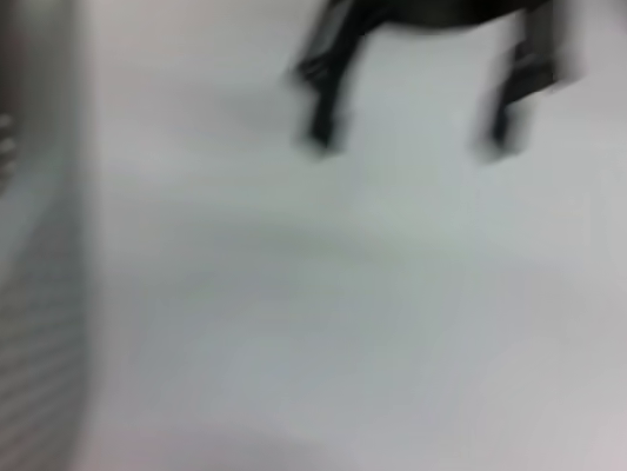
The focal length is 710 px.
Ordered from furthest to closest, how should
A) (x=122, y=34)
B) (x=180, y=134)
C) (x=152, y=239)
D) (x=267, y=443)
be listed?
1. (x=122, y=34)
2. (x=180, y=134)
3. (x=152, y=239)
4. (x=267, y=443)

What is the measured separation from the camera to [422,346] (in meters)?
0.36

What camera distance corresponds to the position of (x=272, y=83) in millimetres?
520

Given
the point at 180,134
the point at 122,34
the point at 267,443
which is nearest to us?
the point at 267,443

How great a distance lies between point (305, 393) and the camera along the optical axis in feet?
1.08

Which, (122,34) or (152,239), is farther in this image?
(122,34)

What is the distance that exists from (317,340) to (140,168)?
0.16 meters

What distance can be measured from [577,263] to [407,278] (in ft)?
0.34

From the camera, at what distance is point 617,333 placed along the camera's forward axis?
0.39m

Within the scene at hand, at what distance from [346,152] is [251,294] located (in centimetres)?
14.3

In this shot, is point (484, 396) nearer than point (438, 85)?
Yes

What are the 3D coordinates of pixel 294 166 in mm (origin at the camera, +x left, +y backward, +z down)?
(12, -451, -43)

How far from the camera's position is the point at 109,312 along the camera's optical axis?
0.35m

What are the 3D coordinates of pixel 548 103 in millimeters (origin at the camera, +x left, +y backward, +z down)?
(-176, -553, -99)

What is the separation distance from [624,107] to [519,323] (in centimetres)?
26.3

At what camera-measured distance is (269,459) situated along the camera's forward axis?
0.997 feet

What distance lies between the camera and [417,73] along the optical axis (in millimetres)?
555

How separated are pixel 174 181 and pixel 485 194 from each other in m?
0.19

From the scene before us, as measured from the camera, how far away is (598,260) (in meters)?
0.43

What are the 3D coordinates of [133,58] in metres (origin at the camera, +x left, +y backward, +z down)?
(0.131, -0.521, -0.129)

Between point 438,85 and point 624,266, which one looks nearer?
point 624,266

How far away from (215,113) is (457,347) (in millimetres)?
229

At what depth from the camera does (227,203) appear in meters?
0.42
